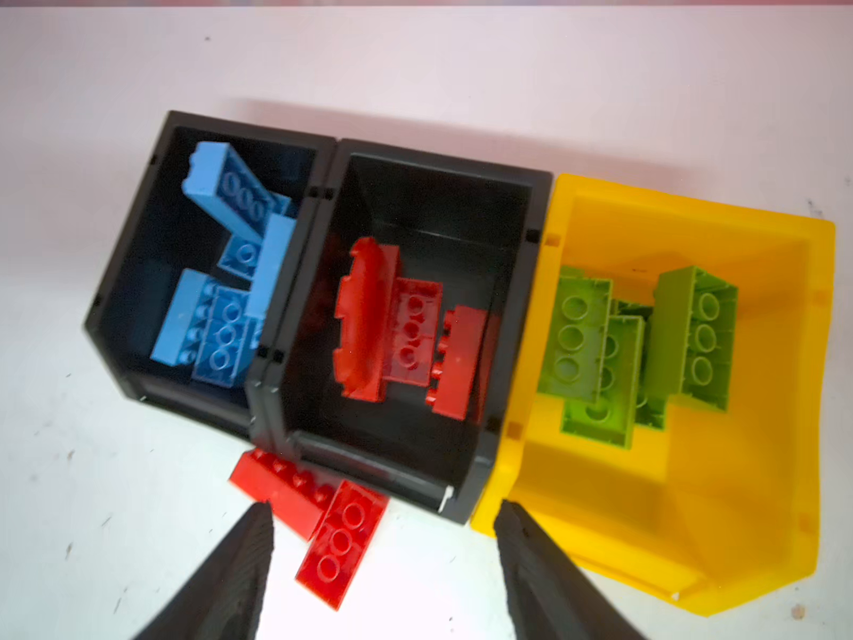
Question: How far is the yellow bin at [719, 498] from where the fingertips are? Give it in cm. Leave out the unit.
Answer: 18.2

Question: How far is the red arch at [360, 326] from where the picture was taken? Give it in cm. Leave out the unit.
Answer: 20.6

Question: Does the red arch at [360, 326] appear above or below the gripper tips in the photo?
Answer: above

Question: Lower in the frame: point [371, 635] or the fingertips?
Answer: point [371, 635]

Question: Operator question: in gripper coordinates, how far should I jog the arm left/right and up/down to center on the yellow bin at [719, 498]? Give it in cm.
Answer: right by 16.1 and down by 6.3

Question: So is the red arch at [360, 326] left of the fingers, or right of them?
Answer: left

